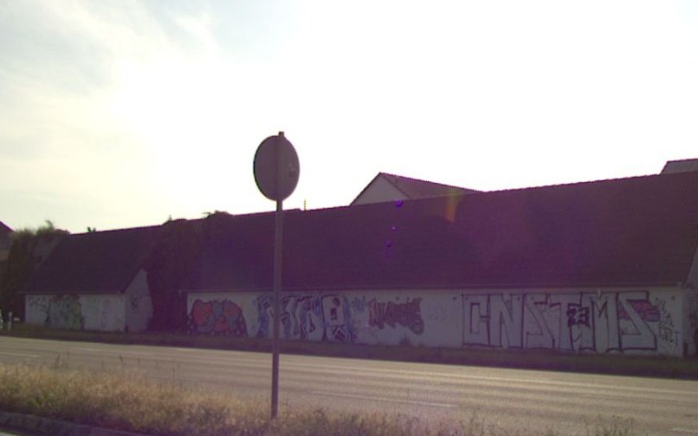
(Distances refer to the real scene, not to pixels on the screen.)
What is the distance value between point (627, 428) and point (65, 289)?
49.5 meters

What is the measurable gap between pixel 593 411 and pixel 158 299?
42.1 metres

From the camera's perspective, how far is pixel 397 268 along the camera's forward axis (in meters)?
37.2

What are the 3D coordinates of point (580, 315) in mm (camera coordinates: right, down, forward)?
(8338, 3405, 30717)

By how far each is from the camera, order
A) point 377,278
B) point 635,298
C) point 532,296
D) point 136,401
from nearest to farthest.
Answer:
1. point 136,401
2. point 635,298
3. point 532,296
4. point 377,278

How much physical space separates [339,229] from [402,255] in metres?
4.93

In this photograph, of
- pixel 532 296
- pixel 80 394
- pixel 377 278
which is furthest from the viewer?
pixel 377 278

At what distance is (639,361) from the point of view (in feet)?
80.8

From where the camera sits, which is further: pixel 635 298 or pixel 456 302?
pixel 456 302

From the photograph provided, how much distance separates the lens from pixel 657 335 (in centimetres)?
2873

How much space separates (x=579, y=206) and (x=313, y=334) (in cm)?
1359

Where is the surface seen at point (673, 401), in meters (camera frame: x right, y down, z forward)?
(5.31, 2.92, 13.85)

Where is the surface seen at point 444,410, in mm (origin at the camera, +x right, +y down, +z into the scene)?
(1323, 2580, 11774)

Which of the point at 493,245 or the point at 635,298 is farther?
the point at 493,245

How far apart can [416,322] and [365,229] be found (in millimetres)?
6412

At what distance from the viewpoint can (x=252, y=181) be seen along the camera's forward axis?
25.7 feet

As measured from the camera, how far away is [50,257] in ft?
198

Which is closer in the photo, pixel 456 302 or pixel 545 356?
pixel 545 356

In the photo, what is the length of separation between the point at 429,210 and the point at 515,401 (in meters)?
25.7

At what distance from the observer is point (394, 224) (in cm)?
3978

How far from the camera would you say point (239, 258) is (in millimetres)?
45443

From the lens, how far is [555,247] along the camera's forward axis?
107ft

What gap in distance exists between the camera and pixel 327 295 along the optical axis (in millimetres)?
39361
